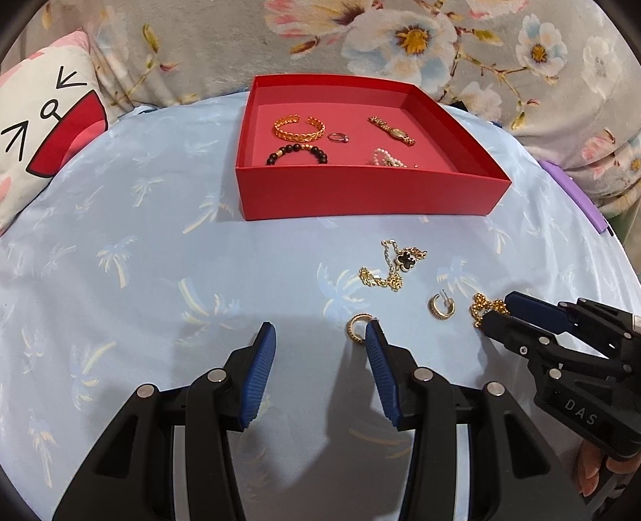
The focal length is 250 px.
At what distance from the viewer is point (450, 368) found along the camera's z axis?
0.399 ft

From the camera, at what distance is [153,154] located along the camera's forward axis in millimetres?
247

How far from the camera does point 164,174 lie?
22.0 cm

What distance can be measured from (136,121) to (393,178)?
1.375 feet

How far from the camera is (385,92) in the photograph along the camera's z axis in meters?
0.32

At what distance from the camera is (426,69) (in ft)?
1.18

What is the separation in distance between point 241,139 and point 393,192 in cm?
12.2

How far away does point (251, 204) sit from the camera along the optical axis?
0.558 feet

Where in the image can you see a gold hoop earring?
(356, 329)

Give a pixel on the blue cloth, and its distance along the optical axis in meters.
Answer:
(156, 262), 0.150 meters

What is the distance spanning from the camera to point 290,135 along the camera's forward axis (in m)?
0.25

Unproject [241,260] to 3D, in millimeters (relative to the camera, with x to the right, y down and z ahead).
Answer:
(-51, 0, 159)

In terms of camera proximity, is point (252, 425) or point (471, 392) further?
point (252, 425)

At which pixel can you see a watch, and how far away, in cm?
(393, 131), 27.8 cm

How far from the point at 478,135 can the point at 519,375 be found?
399 mm

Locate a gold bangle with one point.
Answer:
(299, 127)

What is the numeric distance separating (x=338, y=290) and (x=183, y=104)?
0.50m

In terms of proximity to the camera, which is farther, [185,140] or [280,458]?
[185,140]

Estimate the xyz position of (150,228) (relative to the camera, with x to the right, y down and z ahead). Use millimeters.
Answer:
(-138, -26, 169)

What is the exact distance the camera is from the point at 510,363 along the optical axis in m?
0.12

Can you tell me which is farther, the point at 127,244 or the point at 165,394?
the point at 127,244
